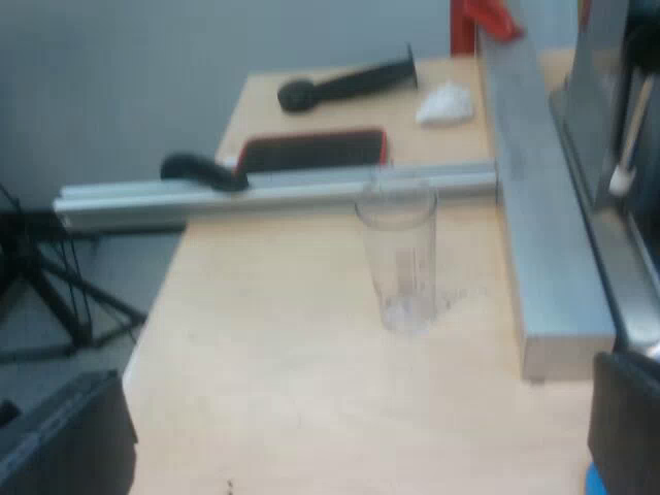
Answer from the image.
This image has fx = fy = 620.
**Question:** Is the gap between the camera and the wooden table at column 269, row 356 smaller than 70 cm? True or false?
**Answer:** true

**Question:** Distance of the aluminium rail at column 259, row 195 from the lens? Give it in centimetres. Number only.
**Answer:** 56.3

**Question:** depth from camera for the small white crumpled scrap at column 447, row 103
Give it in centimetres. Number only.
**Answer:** 63.6

